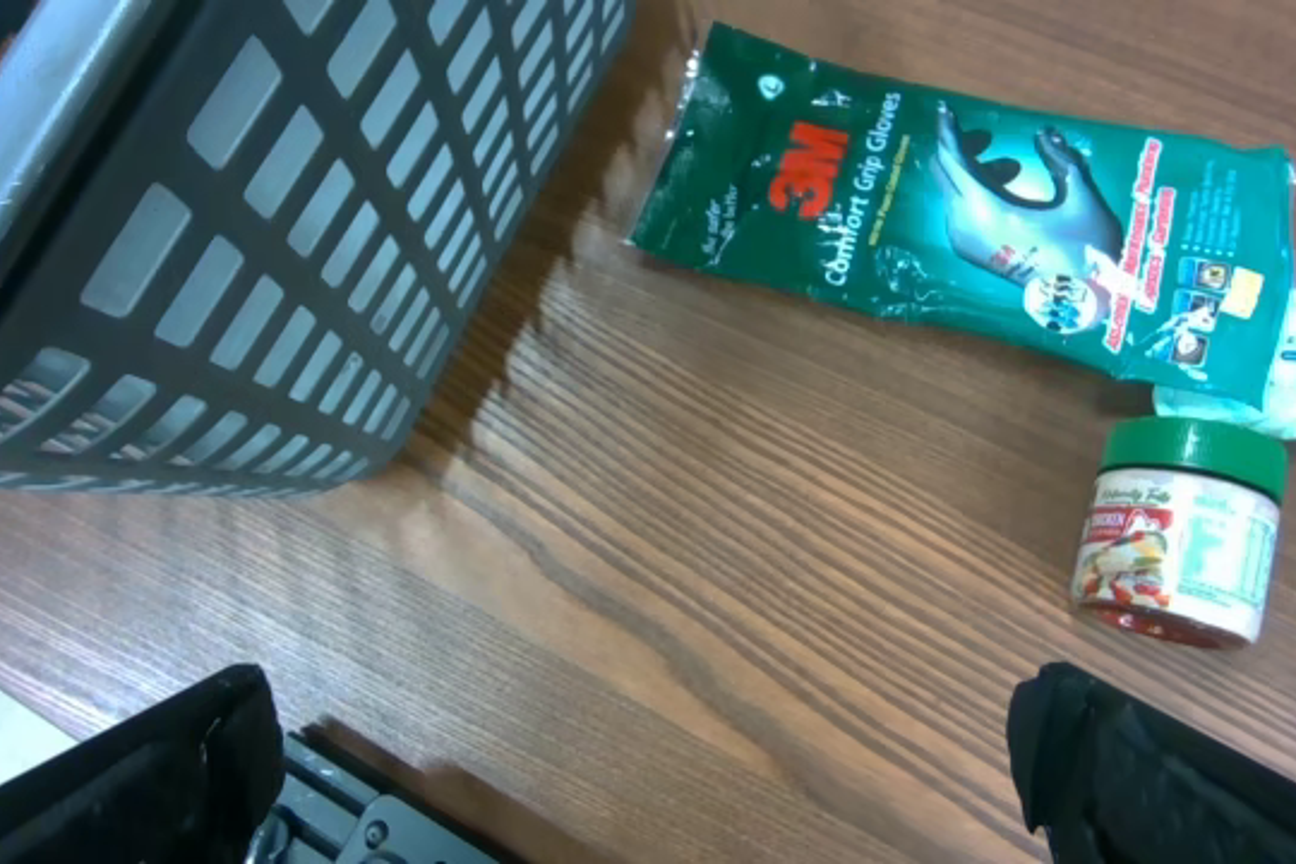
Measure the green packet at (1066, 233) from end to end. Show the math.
Real span ≈ 29.7 cm
Edges: (670, 144), (1293, 284)
Span in pixels = sqrt((1293 - 670)^2 + (284 - 144)^2) = 639 px
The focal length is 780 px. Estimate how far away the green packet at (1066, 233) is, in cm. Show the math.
Distance = focal length * real span / span in pixels = 780 * 29.7 / 639 = 36.3 cm
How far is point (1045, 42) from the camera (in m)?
0.426
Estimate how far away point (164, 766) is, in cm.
7.5
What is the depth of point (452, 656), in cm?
36.5
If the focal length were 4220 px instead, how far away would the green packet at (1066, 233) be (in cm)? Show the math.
Distance = focal length * real span / span in pixels = 4220 * 29.7 / 639 = 196.1 cm
